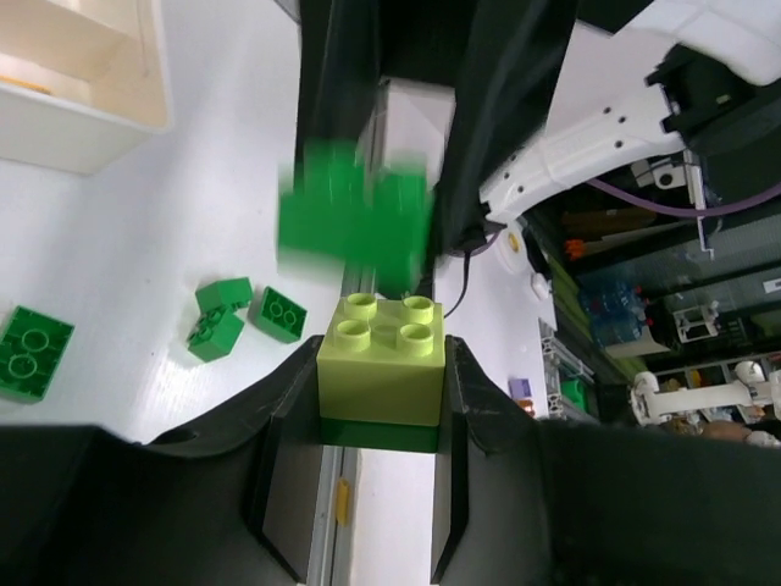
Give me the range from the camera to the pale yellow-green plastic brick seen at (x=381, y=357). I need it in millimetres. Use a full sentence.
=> The distance between the lens and the pale yellow-green plastic brick seen at (x=381, y=357) is 119 millimetres.
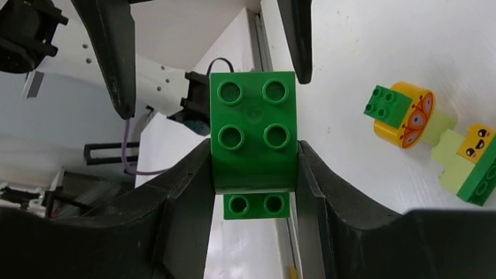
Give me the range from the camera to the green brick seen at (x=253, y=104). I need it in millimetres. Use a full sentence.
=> The distance between the lens and the green brick seen at (x=253, y=104) is 128 millimetres.
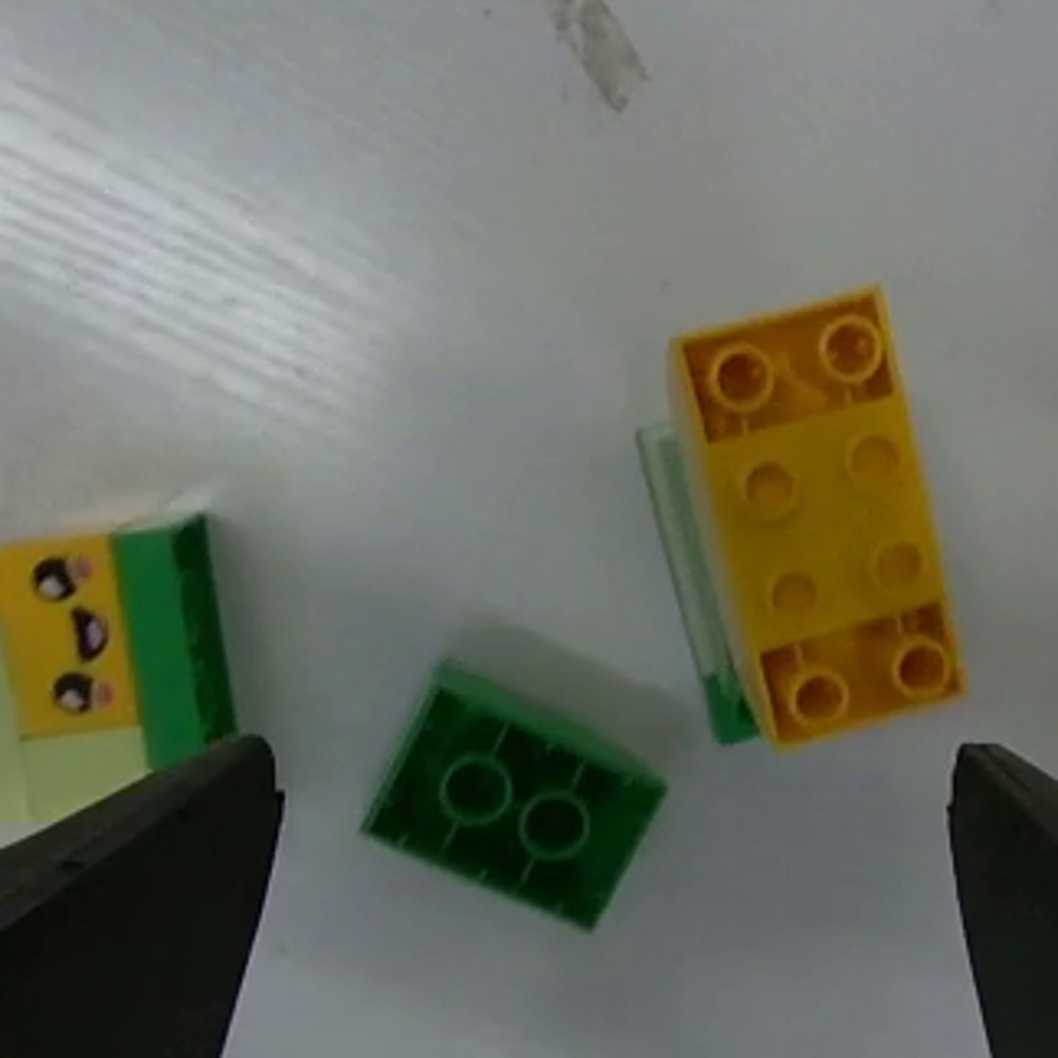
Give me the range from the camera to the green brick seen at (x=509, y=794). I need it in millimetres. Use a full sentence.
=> The distance between the lens and the green brick seen at (x=509, y=794) is 235 millimetres.
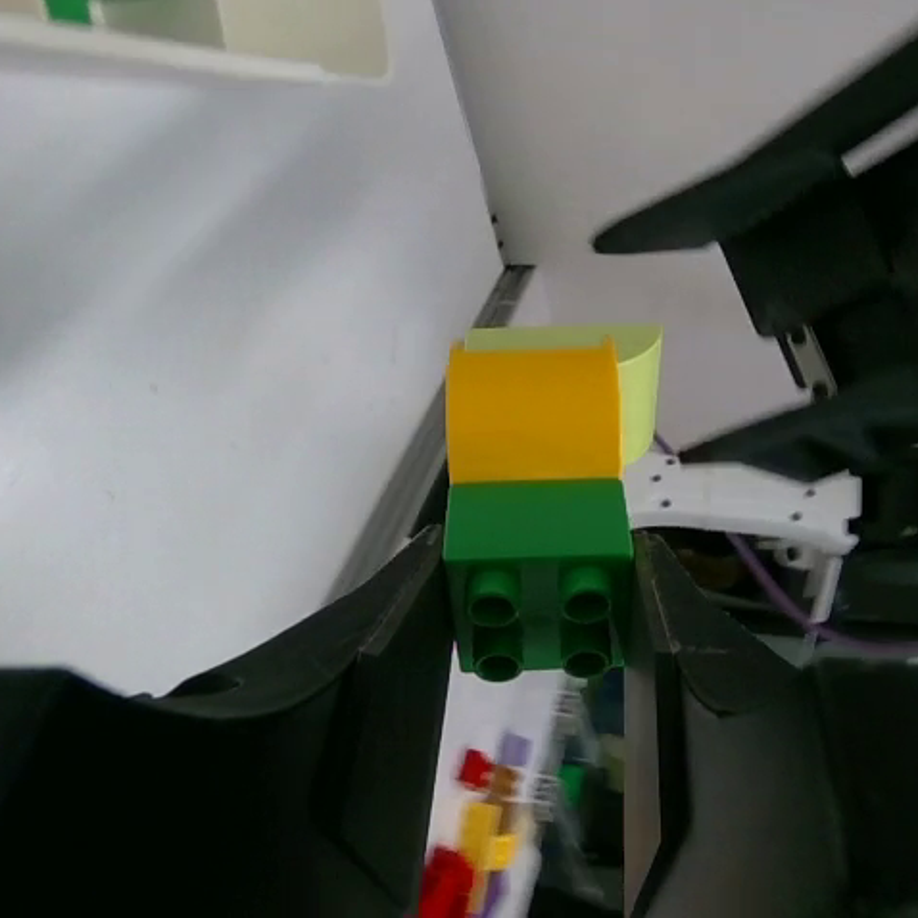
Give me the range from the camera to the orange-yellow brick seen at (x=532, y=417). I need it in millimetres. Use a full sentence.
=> The distance between the lens and the orange-yellow brick seen at (x=532, y=417) is 140 millimetres.
